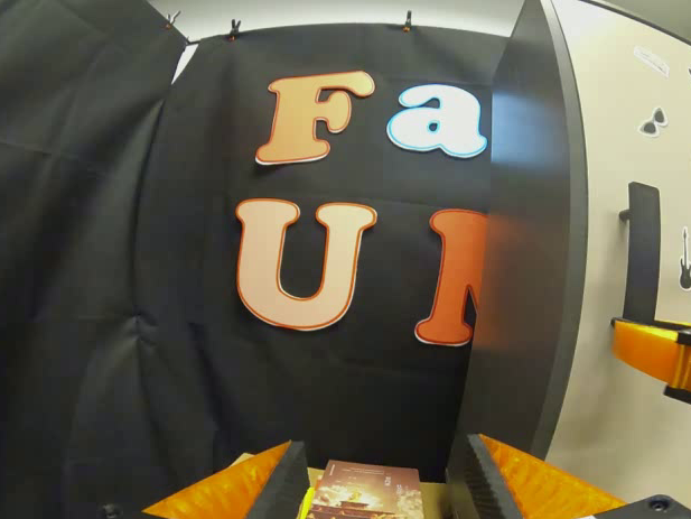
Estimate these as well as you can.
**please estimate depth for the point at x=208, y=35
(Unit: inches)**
Close to 34.7 in.

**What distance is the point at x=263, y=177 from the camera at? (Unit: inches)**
Close to 31.1 in.

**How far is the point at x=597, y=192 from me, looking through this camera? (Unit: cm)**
About 24.1 cm.

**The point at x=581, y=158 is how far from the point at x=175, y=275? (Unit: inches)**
Approximately 31.8 in.

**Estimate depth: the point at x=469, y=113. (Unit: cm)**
Roughly 74.8 cm.

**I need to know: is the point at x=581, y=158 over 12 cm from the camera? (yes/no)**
Yes.

